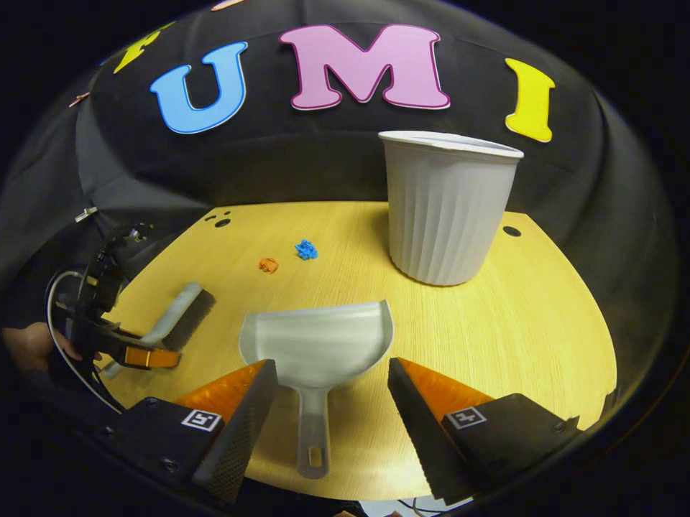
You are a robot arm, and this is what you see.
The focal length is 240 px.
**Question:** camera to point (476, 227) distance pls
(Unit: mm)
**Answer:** 278 millimeters

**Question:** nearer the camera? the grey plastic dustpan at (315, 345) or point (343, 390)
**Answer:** Point (343, 390)

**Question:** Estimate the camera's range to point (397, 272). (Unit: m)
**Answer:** 0.390 meters

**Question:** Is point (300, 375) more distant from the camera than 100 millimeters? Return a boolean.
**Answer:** True

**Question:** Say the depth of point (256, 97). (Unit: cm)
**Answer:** 41.8 centimeters

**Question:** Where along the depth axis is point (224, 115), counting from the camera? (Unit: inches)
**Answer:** 17.5 inches

